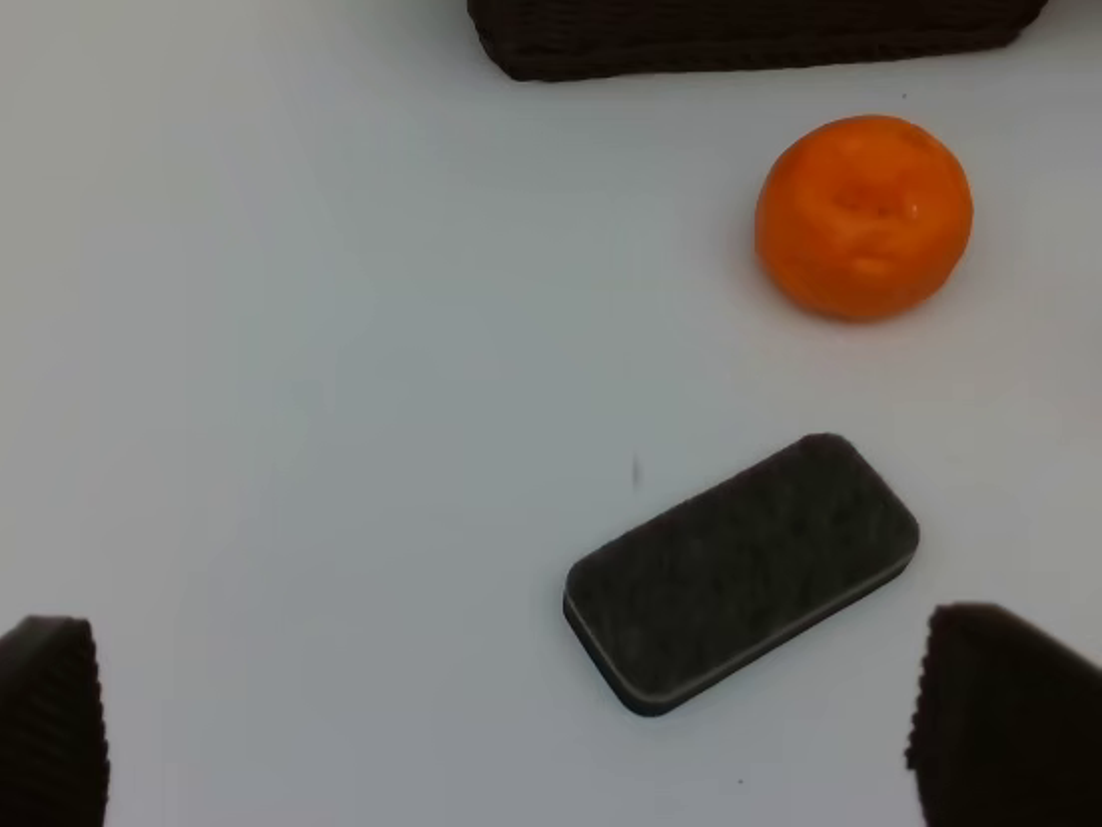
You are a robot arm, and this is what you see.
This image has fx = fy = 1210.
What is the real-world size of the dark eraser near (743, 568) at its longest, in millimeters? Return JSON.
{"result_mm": 114}
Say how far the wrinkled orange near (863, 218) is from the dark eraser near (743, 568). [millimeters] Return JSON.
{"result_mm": 131}
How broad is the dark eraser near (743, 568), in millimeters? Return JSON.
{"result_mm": 52}
